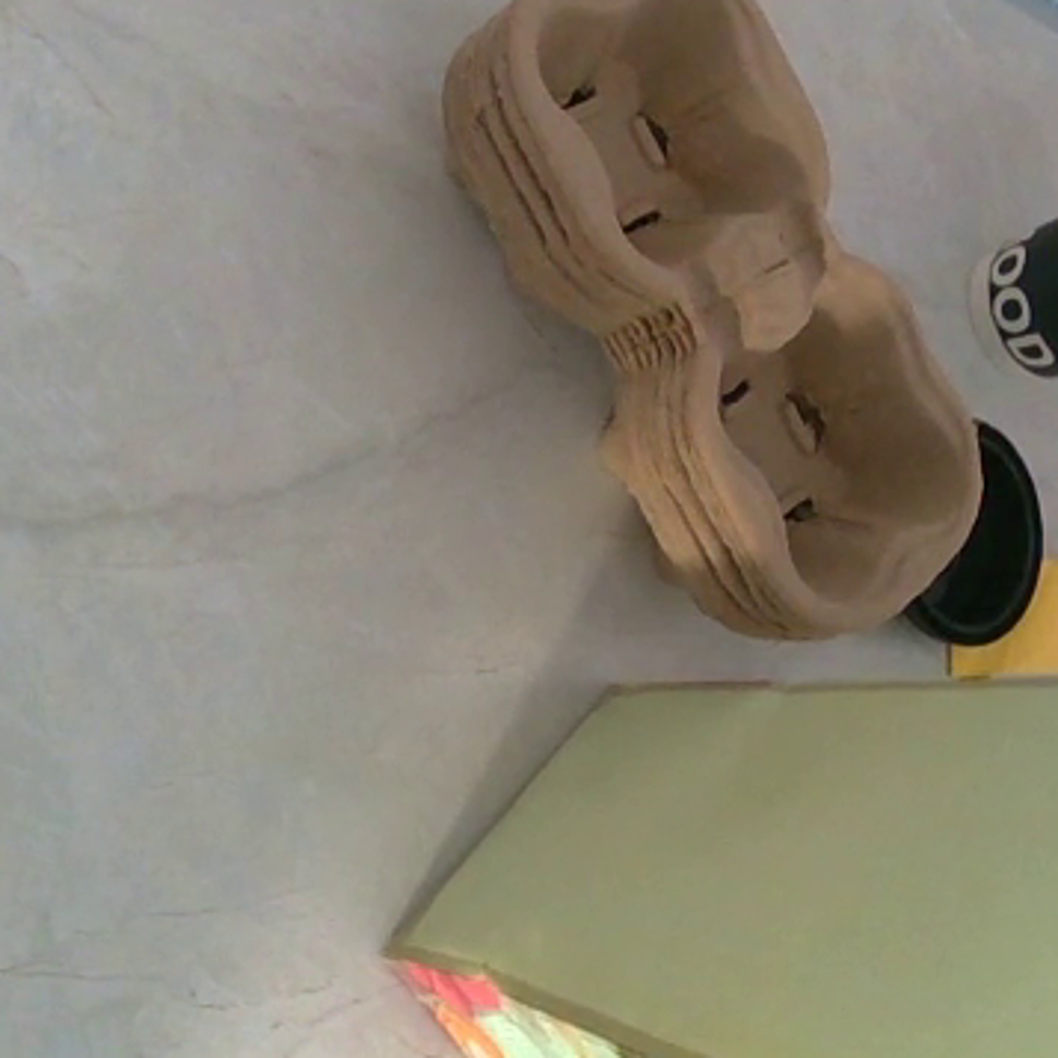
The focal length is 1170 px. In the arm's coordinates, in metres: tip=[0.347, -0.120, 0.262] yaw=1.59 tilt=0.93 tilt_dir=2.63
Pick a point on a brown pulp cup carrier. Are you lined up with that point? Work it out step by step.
Brown pulp cup carrier: at (638, 143)
Going straight down, the gripper lands at: (6, 778)
Gap right in the picture ≈ 0.159 m
Gap up in the picture ≈ 0.198 m
Picture right, in the arm's axes = (cos(yaw), sin(yaw)) = (cos(1.59), sin(1.59)) = (-0.019, 1.000)
Picture up, in the arm's axes = (-sin(yaw), cos(yaw)) = (-1.000, -0.019)
Move = gap right × picture right + gap up × picture up = 0.159 × (-0.019, 1.000) + 0.198 × (-1.000, -0.019) = (-0.201, 0.155) m
Goal = tip + move = (0.347, -0.120) + (-0.201, 0.155) = (0.146, 0.035) m
Distance to move = √((-0.201)² + 0.155²) = 0.254 m
Lined up (within 0.02 m)? 0.254 ≥ 0.02, so no
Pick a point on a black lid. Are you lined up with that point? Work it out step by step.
Black lid: at (979, 597)
Going straight down, the gripper lands at: (6, 778)
Gap right in the picture ≈ 0.345 m
Gap up in the picture ≈ 0.065 m
Picture right, in the arm's axes = (cos(yaw), sin(yaw)) = (cos(1.59), sin(1.59)) = (-0.019, 1.000)
Picture up, in the arm's axes = (-sin(yaw), cos(yaw)) = (-1.000, -0.019)
Move = gap right × picture right + gap up × picture up = 0.345 × (-0.019, 1.000) + 0.065 × (-1.000, -0.019) = (-0.072, 0.344) m
Goal = tip + move = (0.347, -0.120) + (-0.072, 0.344) = (0.275, 0.224) m
Distance to move = √((-0.072)² + 0.344²) = 0.351 m
Lined up (within 0.02 m)? 0.351 ≥ 0.02, so no
